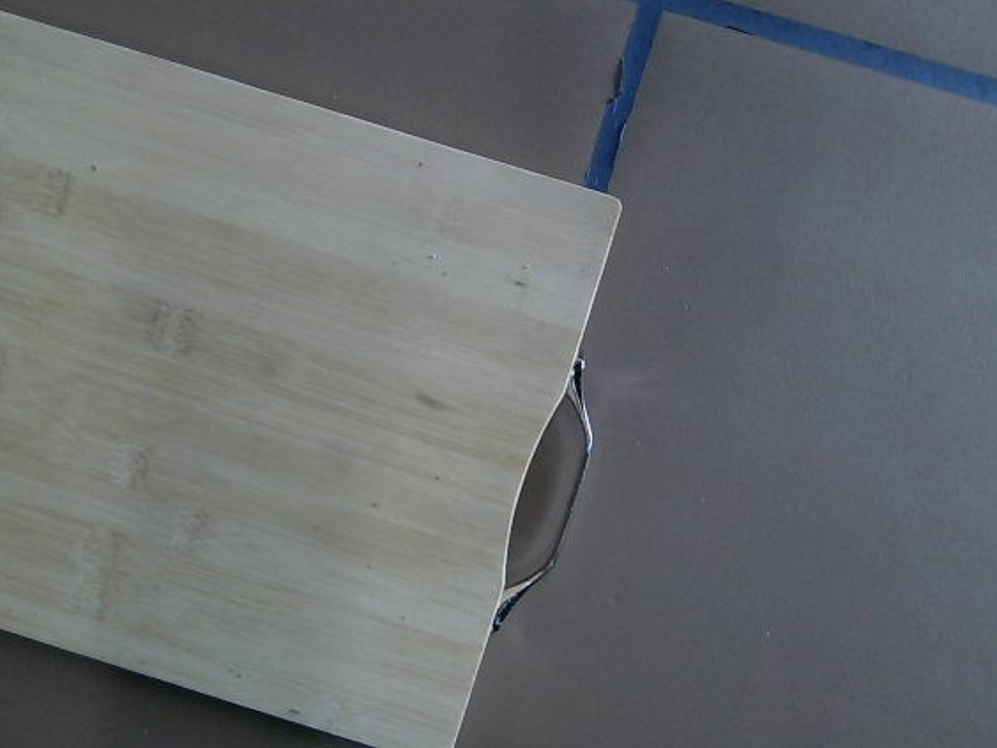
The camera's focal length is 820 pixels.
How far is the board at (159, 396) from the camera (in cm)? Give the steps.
Real size ≈ 24.2 cm
Endpoints: (81, 652), (253, 89)
Apparent size = √((253 − 81)² + (652 − 89)²) = 589 px
Distance = focal length × real size ÷ apparent size = 820 × 24.2 ÷ 589 = 33.7 cm
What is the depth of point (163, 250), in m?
0.332
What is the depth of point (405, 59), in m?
0.338
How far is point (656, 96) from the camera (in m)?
0.336
